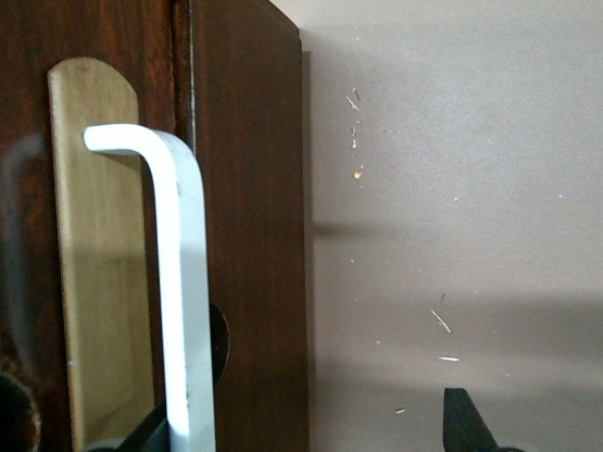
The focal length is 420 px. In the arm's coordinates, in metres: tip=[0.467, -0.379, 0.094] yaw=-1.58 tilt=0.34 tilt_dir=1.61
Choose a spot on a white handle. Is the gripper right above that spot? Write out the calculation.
White handle: pixel (168, 158)
Where the gripper would land: (386, 322)
Gap right in the image ≈ -0.023 m
Gap up in the image ≈ 0.090 m
Image right, in the arm's axes = (cos(yaw), sin(yaw)) = (cos(-1.58), sin(-1.58)) = (-0.009, -1.000)
Image up, in the arm's axes = (-sin(yaw), cos(yaw)) = (1.000, -0.009)
Move = gap right × image right + gap up × image up = -0.023 × (-0.009, -1.000) + 0.090 × (1.000, -0.009) = (0.090, 0.022) m
Goal = tip + move = (0.467, -0.379) + (0.090, 0.022) = (0.557, -0.357) m
Distance to move = √(0.090² + 0.022²) = 0.093 m
Lined up (within 0.02 m)? 0.093 ≥ 0.02, so no
